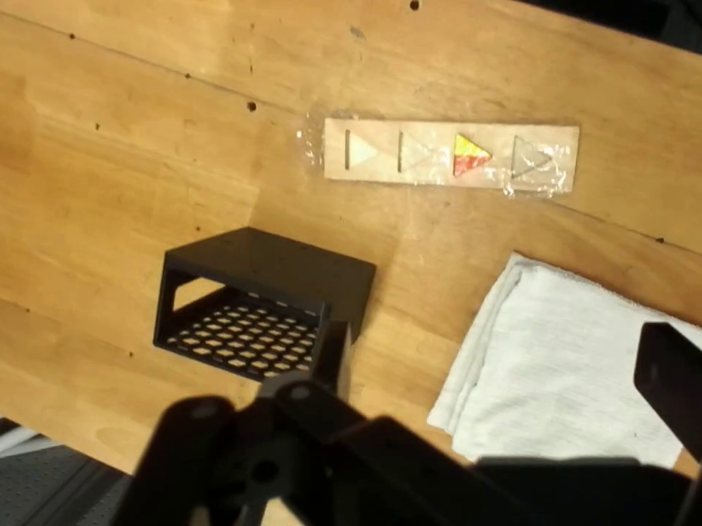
Depth ordering question: the surface at (x=120, y=210) in front of the surface at (x=208, y=343) relative to the camera?
=> No.
The surface at (x=375, y=471) is it farther from camera than the surface at (x=223, y=128)?
=> No.
Quick sanity check: the surface at (x=303, y=71) more than 100 cm out from the camera?
=> No.
What is the Euclidean distance between the surface at (x=375, y=471) and the surface at (x=208, y=343)? Reply in plain English.
=> Around 38.4 cm.
